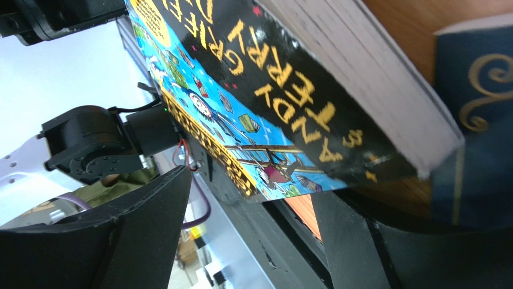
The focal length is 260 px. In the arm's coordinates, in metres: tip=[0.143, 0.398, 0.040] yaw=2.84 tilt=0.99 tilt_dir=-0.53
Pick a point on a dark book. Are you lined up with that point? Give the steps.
Dark book: at (473, 179)
Going straight down, the gripper lands at: (252, 173)
Offset right in the image ≈ 0.082 m
Offset up in the image ≈ 0.059 m, ignoring height (the point only appears below the landing spot because of the viewpoint)
Image right, in the arm's axes = (cos(yaw), sin(yaw)) = (cos(2.84), sin(2.84)) = (-0.955, 0.297)
Image up, in the arm's axes = (-sin(yaw), cos(yaw)) = (-0.297, -0.955)
Move = offset right * image right + offset up * image up = 0.082 * (-0.955, 0.297) + 0.059 * (-0.297, -0.955) = (-0.096, -0.032) m
Goal = tip + move = (0.143, 0.398) + (-0.096, -0.032) = (0.047, 0.366) m
Distance to move = sqrt((-0.096)^2 + (-0.032)^2) = 0.101 m
Lined up (within 0.02 m)? 0.101 >= 0.02, so no
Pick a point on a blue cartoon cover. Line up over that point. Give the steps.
Blue cartoon cover: at (296, 141)
Going straight down, the gripper lands at: (252, 173)
Offset right in the image ≈ 0.040 m
Offset up in the image ≈ 0.053 m
Image right, in the arm's axes = (cos(yaw), sin(yaw)) = (cos(2.84), sin(2.84)) = (-0.955, 0.297)
Image up, in the arm's axes = (-sin(yaw), cos(yaw)) = (-0.297, -0.955)
Move = offset right * image right + offset up * image up = 0.040 * (-0.955, 0.297) + 0.053 * (-0.297, -0.955) = (-0.054, -0.039) m
Goal = tip + move = (0.143, 0.398) + (-0.054, -0.039) = (0.089, 0.359) m
Distance to move = sqrt((-0.054)^2 + (-0.039)^2) = 0.067 m
Lined up before the move (within 0.02 m)? 0.067 >= 0.02, so no
